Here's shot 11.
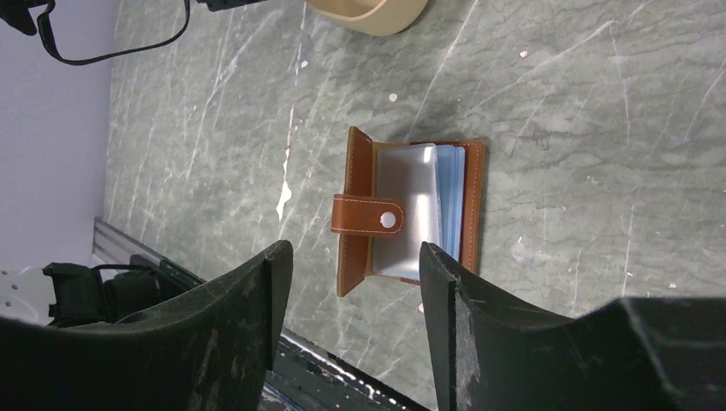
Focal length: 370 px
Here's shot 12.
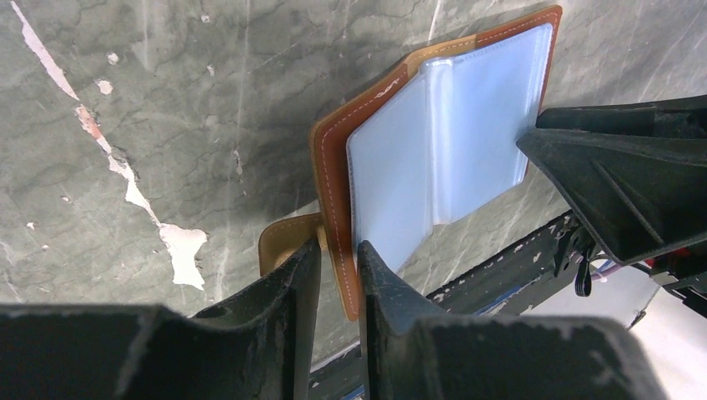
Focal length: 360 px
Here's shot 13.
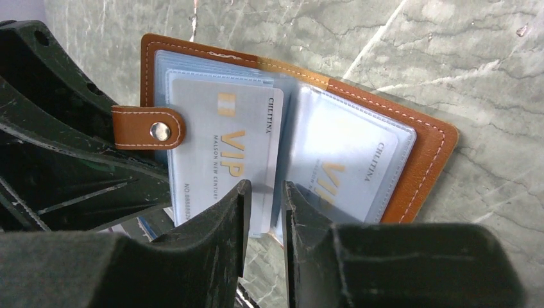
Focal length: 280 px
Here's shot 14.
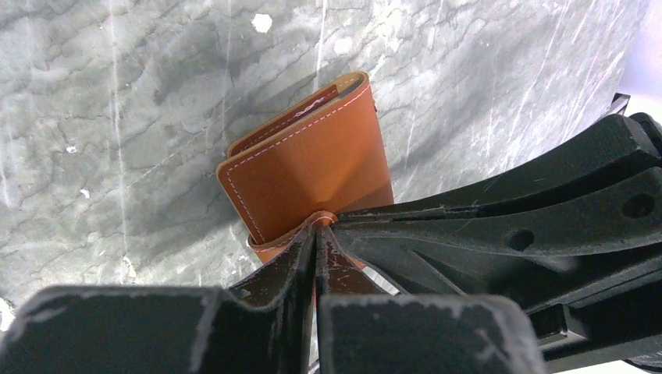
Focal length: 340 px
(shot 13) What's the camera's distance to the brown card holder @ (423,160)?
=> 105 mm from the camera.
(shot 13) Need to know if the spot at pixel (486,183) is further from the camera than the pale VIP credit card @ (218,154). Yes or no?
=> no
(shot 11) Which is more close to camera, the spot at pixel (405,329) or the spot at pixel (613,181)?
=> The spot at pixel (613,181) is closest.
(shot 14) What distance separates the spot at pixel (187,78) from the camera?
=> Maybe 115 mm.
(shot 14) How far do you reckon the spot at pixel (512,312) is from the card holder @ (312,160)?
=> ~111 mm
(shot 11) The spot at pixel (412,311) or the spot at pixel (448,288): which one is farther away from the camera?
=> The spot at pixel (412,311) is further away.
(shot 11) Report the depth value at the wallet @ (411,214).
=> 256 mm.
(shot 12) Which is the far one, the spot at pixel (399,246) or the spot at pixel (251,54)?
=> The spot at pixel (399,246) is deeper.
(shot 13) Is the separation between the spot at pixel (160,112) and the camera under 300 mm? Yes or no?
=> yes
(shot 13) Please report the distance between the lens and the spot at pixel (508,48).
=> Approximately 85 mm.
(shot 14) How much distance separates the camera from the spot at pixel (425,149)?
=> 220 mm, roughly.
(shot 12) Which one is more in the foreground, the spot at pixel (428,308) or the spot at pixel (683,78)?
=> The spot at pixel (428,308) is nearer.
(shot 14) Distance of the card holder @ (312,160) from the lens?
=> The depth is 138 mm.
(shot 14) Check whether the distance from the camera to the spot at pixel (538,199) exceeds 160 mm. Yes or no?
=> no
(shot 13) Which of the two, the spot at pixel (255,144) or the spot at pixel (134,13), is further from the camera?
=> It's the spot at pixel (134,13).
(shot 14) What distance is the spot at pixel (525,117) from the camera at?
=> The camera is 296 mm from the spot at pixel (525,117).
